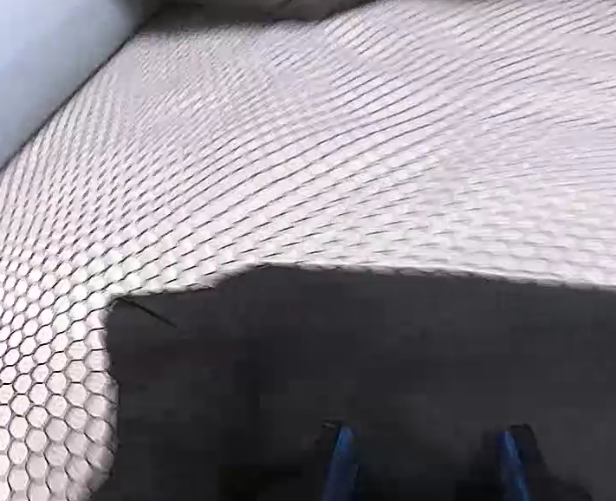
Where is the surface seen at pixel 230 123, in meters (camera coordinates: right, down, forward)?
(-0.043, -0.067, 0.279)

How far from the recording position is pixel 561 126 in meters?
0.242

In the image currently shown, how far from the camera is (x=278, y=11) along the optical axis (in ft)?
1.215

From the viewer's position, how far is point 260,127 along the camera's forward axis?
0.886 ft

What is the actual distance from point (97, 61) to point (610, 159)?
34.4cm

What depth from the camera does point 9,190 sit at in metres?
0.277

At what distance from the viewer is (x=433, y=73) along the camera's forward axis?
290 mm

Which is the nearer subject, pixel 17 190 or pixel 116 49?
pixel 17 190

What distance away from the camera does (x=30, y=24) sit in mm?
306

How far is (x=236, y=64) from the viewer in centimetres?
33.1

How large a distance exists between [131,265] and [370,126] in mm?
128

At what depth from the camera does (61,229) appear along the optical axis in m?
0.240

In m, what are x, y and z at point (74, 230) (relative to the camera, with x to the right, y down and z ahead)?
(-0.110, -0.012, 0.237)

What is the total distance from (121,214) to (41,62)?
165mm

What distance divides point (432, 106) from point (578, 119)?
75 mm

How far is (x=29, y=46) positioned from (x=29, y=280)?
0.182 metres

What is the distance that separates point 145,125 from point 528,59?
226 millimetres

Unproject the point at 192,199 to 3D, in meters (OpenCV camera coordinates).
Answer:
(-0.051, -0.023, 0.236)

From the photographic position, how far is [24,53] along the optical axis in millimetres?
303
